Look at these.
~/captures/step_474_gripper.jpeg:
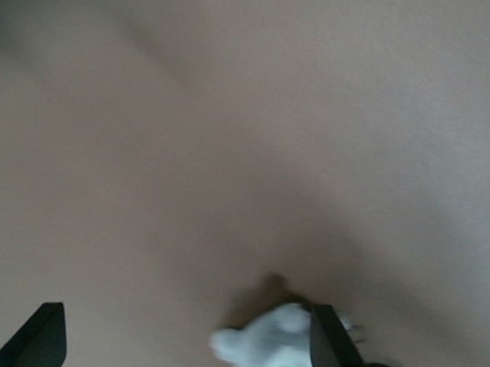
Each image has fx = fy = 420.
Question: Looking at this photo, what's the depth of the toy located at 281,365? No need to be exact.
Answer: 35 centimetres

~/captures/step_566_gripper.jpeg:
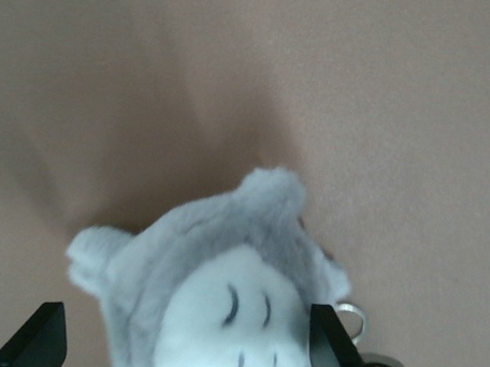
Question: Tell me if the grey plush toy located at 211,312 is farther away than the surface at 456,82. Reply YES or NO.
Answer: NO

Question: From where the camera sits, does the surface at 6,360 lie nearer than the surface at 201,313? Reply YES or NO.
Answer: YES

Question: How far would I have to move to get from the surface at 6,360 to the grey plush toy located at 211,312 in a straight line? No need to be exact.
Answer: 6 centimetres

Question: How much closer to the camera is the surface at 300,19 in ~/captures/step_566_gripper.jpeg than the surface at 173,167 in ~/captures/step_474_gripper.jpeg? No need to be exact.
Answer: 16 centimetres

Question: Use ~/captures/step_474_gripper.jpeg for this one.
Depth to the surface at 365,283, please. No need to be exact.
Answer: 39 centimetres

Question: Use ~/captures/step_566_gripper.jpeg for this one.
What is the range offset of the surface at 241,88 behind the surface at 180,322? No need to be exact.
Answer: 4 centimetres

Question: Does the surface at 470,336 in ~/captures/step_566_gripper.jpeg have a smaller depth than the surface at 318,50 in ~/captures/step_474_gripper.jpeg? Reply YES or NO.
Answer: YES

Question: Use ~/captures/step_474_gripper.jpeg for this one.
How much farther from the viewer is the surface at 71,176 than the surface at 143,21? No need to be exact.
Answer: 6 centimetres

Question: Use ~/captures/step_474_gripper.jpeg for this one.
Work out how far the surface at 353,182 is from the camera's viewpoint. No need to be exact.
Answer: 34 centimetres

